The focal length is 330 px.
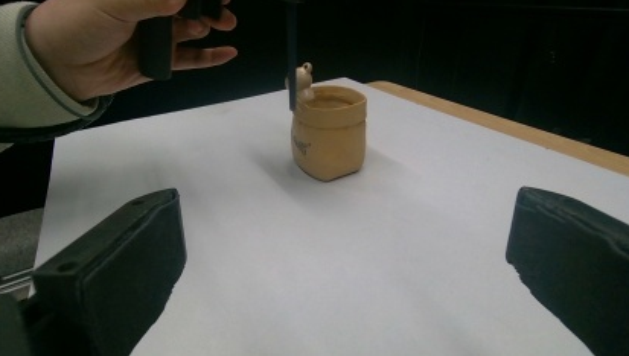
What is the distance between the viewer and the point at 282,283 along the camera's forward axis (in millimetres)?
225

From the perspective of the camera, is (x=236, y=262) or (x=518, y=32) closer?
(x=236, y=262)

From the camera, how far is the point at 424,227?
0.886ft

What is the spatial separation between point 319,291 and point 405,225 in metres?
0.10

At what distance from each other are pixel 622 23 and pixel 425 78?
0.70m

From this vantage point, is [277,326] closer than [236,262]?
Yes

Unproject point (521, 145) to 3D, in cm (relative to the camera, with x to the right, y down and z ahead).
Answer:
(24.6, -3.9, 39.1)

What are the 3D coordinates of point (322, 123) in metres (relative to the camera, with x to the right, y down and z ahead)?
(0.007, -0.050, 0.303)

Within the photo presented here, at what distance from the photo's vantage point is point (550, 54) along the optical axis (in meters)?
1.27

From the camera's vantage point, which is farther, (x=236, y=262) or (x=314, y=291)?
(x=236, y=262)

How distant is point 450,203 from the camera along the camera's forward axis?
0.975ft

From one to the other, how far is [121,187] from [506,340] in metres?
0.35

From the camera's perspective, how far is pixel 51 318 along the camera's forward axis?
4.8cm

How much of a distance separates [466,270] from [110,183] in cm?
34.7

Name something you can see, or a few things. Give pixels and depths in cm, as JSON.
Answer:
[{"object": "tan sack-shaped cup", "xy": [328, 134], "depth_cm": 30.9}]

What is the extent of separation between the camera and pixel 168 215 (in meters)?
0.07

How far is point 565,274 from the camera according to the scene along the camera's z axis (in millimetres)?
71

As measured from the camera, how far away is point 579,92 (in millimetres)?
1307
